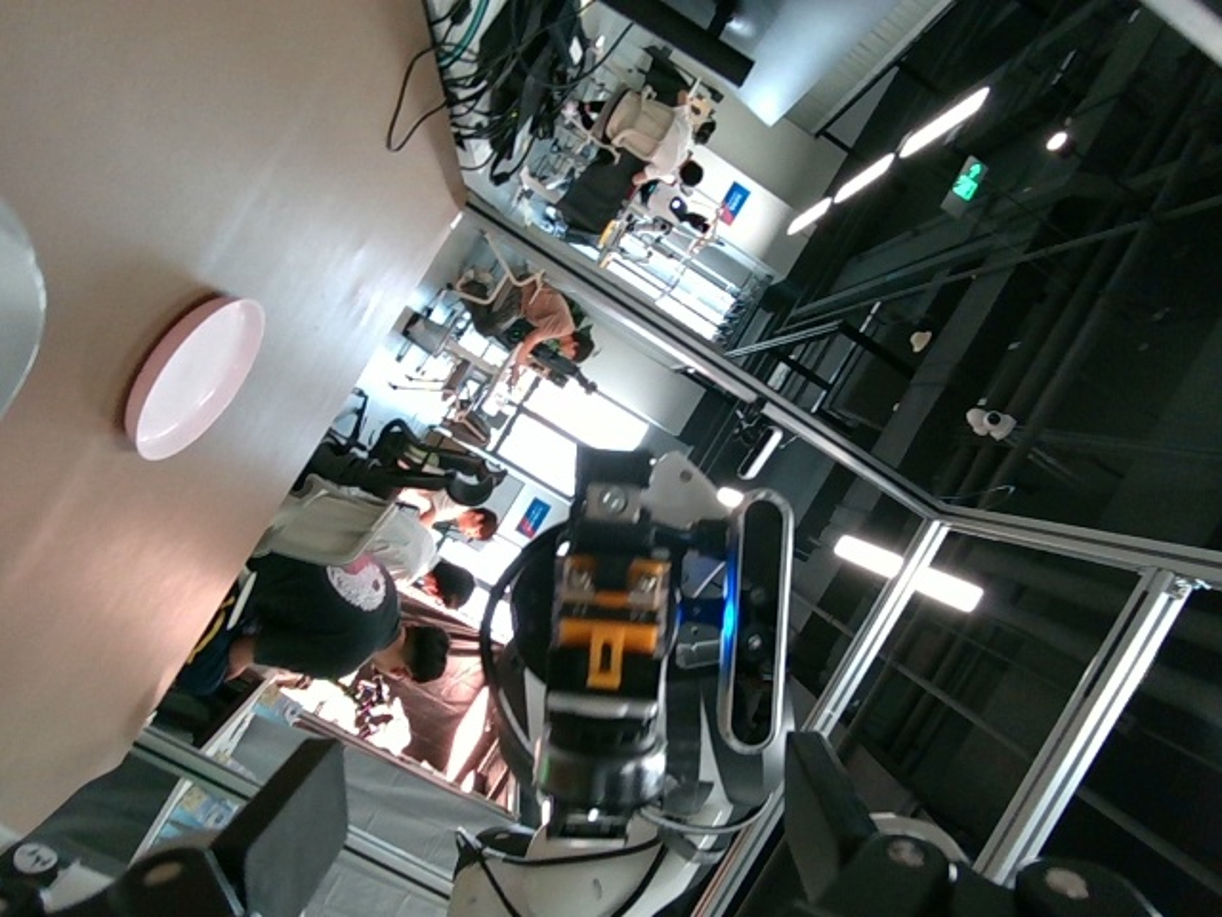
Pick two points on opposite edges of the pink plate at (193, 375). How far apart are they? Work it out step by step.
Actual span ≈ 18.7 cm
Edge pixels: (132, 446), (254, 302)
Apparent span = √((254 - 132)² + (446 - 302)²) = 189 px
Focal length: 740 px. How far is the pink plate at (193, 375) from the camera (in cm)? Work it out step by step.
Depth = focal length · actual span / apparent span = 740 · 18.7 / 189 = 73.2 cm
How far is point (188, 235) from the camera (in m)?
0.607
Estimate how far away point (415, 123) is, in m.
0.952
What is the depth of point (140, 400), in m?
0.662
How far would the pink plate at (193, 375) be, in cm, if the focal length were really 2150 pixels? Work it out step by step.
Depth = focal length · actual span / apparent span = 2150 · 18.7 / 189 = 212.7 cm
